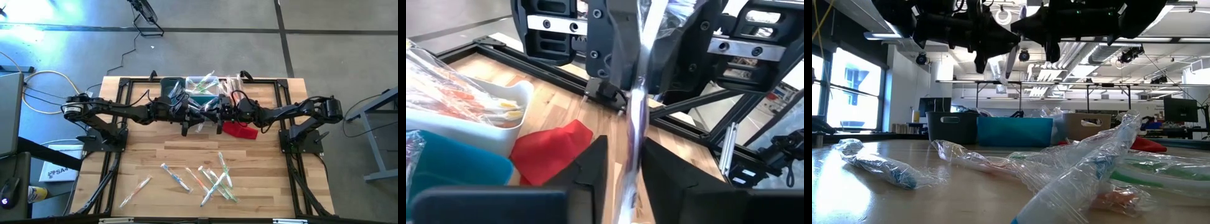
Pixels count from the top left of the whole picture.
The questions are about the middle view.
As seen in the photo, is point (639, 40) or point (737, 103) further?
point (737, 103)

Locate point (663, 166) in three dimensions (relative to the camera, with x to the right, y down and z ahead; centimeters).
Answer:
(2.1, 1.9, 7.4)

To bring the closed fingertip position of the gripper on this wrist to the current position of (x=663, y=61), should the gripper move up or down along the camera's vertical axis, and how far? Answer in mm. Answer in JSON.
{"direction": "up", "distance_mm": 38}

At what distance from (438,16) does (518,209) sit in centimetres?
338.4

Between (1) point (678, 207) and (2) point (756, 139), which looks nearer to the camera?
(1) point (678, 207)

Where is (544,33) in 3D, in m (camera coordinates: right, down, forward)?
(-0.048, -0.062, 0.154)

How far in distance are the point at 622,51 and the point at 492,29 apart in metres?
3.34

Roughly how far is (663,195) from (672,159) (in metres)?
0.01

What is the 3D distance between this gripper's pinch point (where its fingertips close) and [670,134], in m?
0.53

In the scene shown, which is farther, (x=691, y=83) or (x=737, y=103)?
(x=737, y=103)

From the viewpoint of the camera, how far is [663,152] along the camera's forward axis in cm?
8.5

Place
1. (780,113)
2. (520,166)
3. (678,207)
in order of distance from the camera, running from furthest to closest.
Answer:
(780,113) > (520,166) > (678,207)

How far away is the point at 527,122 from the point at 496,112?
0.269 ft

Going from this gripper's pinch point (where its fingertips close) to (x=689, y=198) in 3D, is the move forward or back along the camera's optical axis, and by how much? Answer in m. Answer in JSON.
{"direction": "back", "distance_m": 0.053}

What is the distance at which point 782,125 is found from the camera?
1905 millimetres

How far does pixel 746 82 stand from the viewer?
146 millimetres

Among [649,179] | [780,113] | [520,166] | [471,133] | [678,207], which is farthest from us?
[780,113]

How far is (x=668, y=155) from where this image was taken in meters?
0.08

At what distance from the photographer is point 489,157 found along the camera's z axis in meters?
0.24

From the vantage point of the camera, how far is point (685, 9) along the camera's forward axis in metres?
0.11

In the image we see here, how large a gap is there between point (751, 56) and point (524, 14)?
156 millimetres

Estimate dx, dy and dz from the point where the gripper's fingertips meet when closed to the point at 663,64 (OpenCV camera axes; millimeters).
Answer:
(10, -36, -38)

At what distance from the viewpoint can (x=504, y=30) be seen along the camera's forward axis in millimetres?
2938

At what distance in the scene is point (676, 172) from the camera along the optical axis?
0.07 metres

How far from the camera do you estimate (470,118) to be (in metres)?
0.27

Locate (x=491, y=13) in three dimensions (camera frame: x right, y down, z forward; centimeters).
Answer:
(-187.6, -164.0, 325.7)
